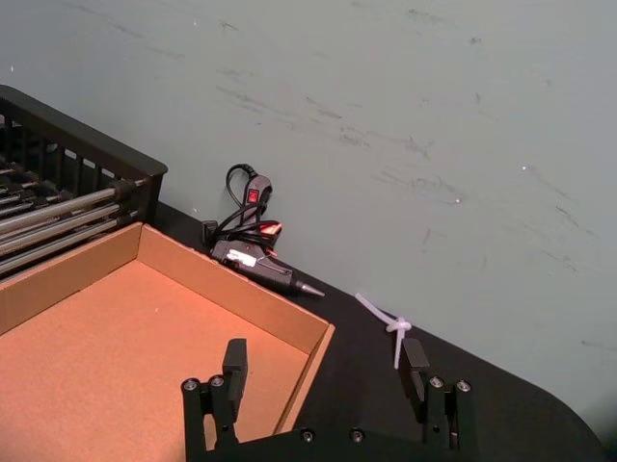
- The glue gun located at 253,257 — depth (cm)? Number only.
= 38.7
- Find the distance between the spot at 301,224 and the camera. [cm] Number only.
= 42.4
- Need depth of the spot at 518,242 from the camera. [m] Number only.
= 0.357
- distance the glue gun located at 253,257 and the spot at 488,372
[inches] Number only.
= 10.9
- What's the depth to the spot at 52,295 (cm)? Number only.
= 27.7
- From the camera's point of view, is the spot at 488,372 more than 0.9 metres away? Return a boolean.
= false
